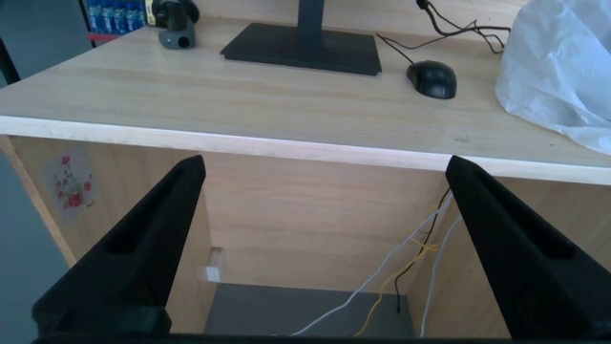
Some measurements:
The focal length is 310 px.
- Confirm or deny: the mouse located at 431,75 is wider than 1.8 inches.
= Yes
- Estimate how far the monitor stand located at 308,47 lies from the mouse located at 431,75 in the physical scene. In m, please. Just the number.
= 0.187
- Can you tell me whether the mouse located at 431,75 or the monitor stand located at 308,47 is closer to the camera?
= mouse
